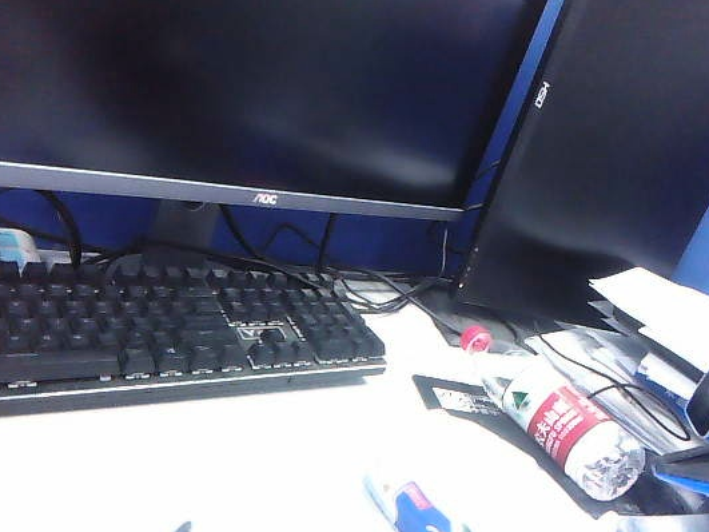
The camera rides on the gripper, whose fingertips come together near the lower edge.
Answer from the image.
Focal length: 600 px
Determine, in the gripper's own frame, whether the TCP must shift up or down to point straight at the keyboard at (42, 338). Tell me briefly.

You'd move down.

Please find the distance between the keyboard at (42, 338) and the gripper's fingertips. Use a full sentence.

Measured from the fingertips, the keyboard at (42, 338) is 387 millimeters away.

